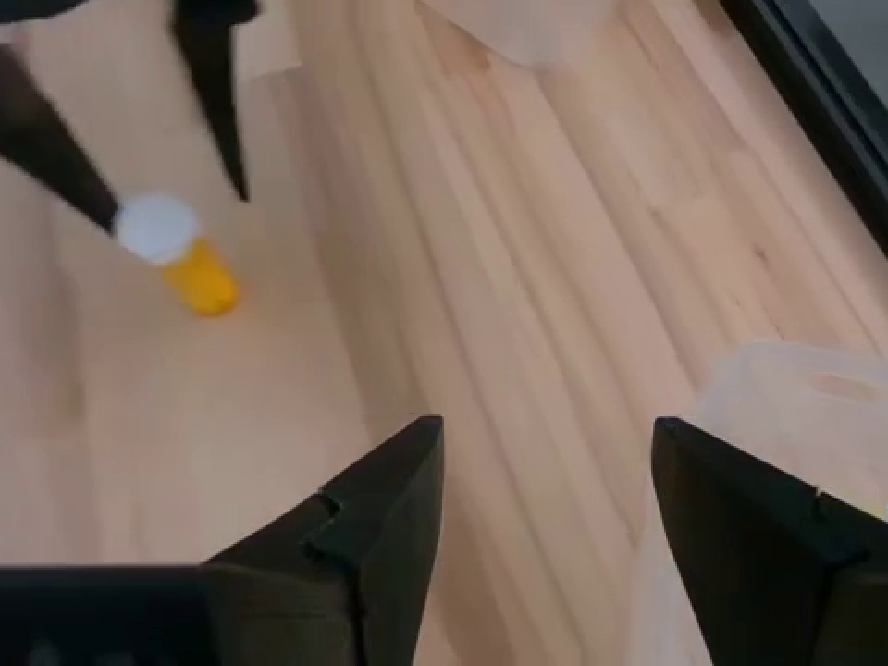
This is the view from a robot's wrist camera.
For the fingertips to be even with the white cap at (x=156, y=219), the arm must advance 13 cm.
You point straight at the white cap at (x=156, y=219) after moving 14 cm left and 2 cm up.
